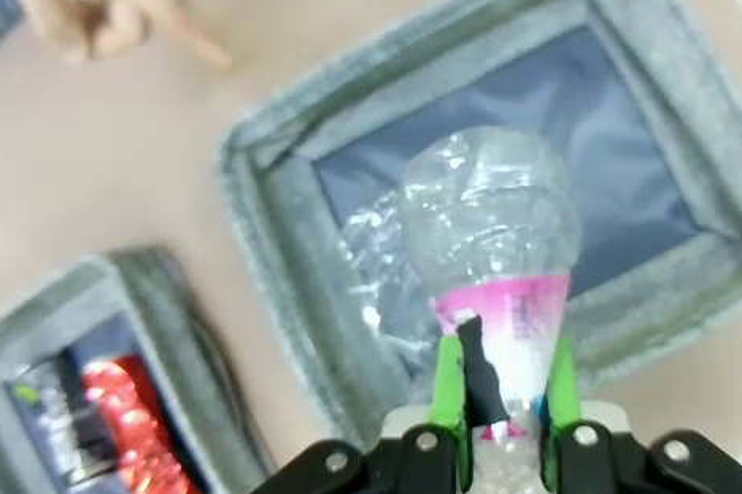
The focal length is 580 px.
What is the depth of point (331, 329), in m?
0.37
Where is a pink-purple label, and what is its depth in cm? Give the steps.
Position in the image: (518, 310)
Endpoints: (500, 280), (514, 400)
Size in pixels = √((514 - 500)² + (400 - 280)²) = 121 px
Physical size ≈ 2.7 cm
Depth = focal length · physical size / size in pixels = 580 · 2.7 / 121 = 12.9 cm
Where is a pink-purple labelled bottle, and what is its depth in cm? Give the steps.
Position in the image: (486, 202)
Endpoints: (429, 290), (578, 247)
Size in pixels = √((578 - 429)² + (290 - 247)²) = 155 px
Physical size ≈ 3.8 cm
Depth = focal length · physical size / size in pixels = 580 · 3.8 / 155 = 14.2 cm
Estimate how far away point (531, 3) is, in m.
0.35
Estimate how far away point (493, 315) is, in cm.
13.1
